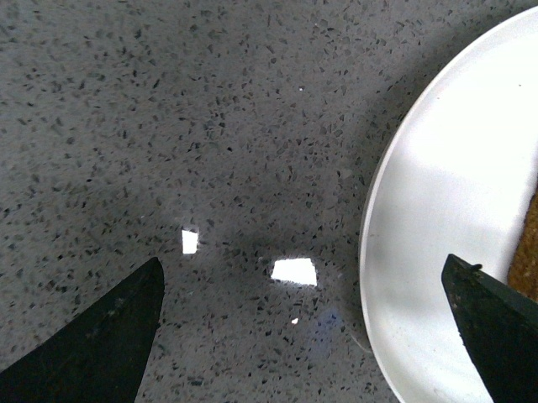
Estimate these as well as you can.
From the tips of the fingers, how far forward along the approach axis is the bread? Answer in a sentence.
Depth-wise, along the approach, the bread lies in front of the fingers by 0.025m.
From the tips of the fingers, how far forward along the approach axis is the plate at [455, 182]? Answer in a sentence.
Depth-wise, along the approach, the plate lies in front of the fingers by 0.041m.
alignment move for the bread? Answer in a sentence.
In the wrist camera view, aligning the jaws with the bread takes a move of 0.093m to the right and 0.022m down.
Robot, how far up or down in your own frame do you need to shift to line up with the plate? Answer in a sentence.
The TCP, moving up or down in the tool frame to center on the plate, needs to go 0.008m up.
Relative to the gripper, how far over to the left or right is the plate? Answer in a sentence.
The side-to-side move that centers the gripper on the plate is 0.065m to the right.
